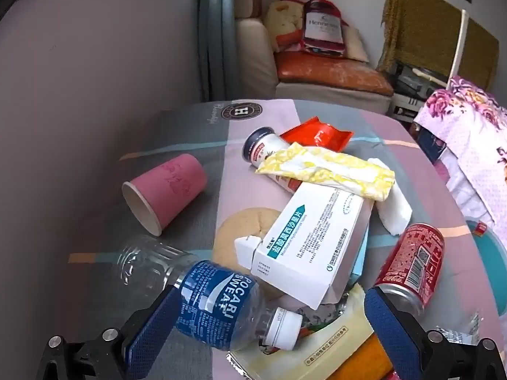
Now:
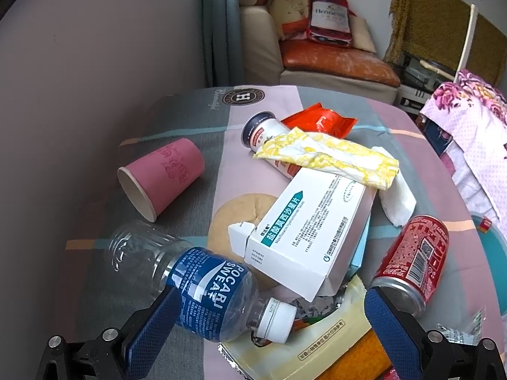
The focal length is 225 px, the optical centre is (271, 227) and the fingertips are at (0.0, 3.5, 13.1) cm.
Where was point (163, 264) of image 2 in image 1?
[173, 278]
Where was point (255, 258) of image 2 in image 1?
[261, 270]
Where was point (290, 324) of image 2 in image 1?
[297, 331]
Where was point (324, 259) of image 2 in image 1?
[327, 269]
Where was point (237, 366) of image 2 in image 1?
[246, 374]
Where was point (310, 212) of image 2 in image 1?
[312, 224]
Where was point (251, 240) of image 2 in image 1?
[257, 253]
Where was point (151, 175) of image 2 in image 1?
[156, 190]
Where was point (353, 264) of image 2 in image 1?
[354, 273]
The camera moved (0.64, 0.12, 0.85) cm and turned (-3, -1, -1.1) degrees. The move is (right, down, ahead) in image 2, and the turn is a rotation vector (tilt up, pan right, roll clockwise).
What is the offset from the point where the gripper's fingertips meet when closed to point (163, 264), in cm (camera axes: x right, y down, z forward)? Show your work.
Match in image 1: (173, 278)
Lens distortion: too large to triangulate
Depth ≈ 14.5 cm
Right of the camera ≈ -7.6 cm
Down from the camera ≈ 2.7 cm
From the fingertips = (right, down, depth) - fingertips = (-7.6, 2.7, 14.5) - (0.0, 3.5, 13.1) = (-7.6, -0.8, 1.4) cm
Would closing now pinch that exact spot? no
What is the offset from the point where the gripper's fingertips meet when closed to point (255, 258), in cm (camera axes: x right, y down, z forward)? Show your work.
Match in image 1: (261, 270)
Lens distortion: small
Without the rotation = (261, 270) rotated by (3, 1, 1.1) degrees = (264, 258)
Parallax in x = 264 - 255 = 9 px, too small to triangulate
Depth ≈ 16.1 cm
Right of the camera = (x - centre x) * depth / focal length = (255 - 271) * 16.1 / 225 = -1.1 cm
Down from the camera = (y - centre y) * depth / focal length = (258 - 227) * 16.1 / 225 = 2.2 cm
From the fingertips = (right, down, depth) - fingertips = (-1.1, 2.2, 16.1) - (0.0, 3.5, 13.1) = (-1.1, -1.3, 3.0) cm
Would closing now pinch that exact spot? no
